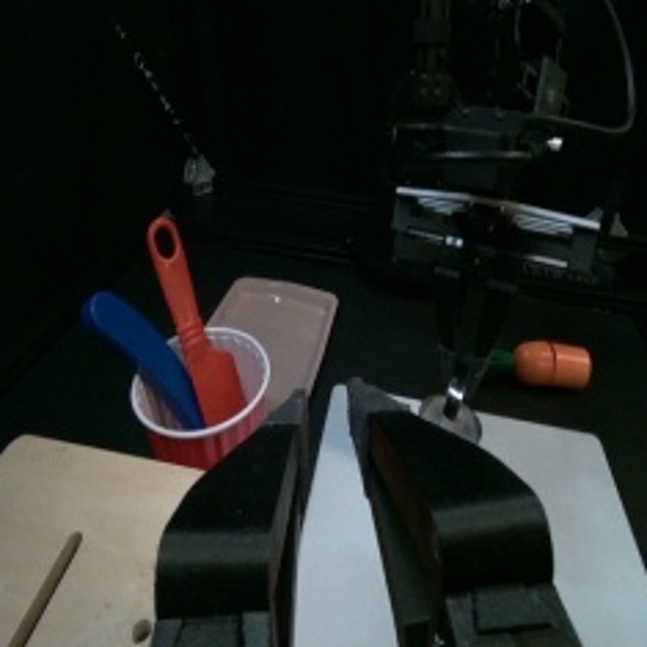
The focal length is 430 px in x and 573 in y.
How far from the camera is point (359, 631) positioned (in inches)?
11.61

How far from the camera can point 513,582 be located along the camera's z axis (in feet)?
0.233

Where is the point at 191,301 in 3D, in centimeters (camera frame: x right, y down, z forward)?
(-9.9, -1.2, 32.2)

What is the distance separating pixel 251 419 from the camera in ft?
0.951

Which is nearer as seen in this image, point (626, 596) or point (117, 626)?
point (117, 626)

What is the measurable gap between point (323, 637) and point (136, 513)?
14.8 cm

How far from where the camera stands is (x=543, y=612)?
0.068 metres

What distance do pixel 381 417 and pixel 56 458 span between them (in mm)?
224

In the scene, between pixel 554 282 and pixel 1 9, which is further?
pixel 554 282

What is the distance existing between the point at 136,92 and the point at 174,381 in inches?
18.45

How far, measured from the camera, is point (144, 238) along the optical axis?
26.65 inches

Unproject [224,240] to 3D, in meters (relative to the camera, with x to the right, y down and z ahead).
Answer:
(-0.158, -0.099, 0.689)

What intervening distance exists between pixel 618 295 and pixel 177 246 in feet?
1.887

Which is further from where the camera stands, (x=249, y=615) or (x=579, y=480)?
(x=579, y=480)

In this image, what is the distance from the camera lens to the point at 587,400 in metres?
0.460

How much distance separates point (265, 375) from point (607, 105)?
684 mm

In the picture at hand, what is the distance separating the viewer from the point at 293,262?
65.2 cm

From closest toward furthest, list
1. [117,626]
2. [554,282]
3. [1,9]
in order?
[117,626] → [1,9] → [554,282]

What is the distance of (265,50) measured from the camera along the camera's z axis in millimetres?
743

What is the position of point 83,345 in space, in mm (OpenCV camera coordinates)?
(-284, 20, 504)

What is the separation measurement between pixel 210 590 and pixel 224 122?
32.29 inches

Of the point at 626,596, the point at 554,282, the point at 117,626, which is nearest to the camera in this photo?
the point at 117,626

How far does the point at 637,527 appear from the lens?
14.04 inches
